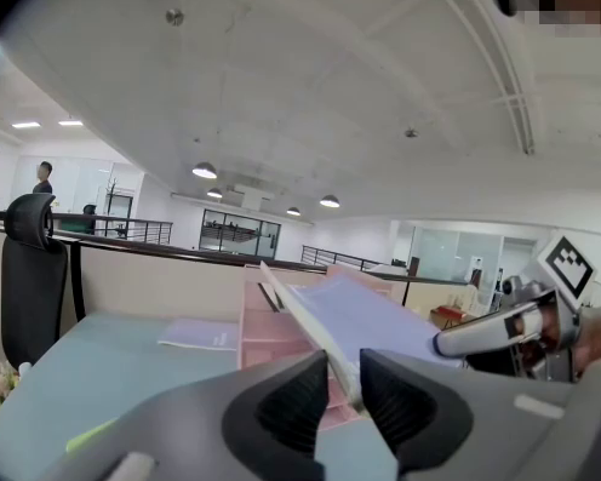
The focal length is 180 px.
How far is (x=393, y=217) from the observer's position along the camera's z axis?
3.918 meters

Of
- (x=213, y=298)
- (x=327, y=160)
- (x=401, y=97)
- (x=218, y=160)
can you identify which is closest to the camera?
(x=213, y=298)

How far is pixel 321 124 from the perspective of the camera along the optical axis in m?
3.316

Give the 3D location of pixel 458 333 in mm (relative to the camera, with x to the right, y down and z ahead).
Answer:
(142, 84, 113)

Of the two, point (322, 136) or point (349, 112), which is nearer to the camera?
point (349, 112)

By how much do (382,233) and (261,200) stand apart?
13.929 ft

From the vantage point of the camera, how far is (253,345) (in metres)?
0.215

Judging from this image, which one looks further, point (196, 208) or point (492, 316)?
point (196, 208)

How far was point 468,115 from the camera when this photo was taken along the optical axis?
5.935 feet

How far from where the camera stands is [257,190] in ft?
21.056

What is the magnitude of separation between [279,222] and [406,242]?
172.42 inches

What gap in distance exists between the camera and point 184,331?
1.814ft

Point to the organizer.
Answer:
(270,327)

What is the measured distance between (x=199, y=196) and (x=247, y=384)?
7421mm

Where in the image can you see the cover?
(364,309)

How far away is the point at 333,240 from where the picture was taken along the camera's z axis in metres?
6.099

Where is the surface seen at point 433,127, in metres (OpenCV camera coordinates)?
(2.192, -2.066, 2.420)

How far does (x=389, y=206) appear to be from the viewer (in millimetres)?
3996

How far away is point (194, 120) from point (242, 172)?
100.50 inches
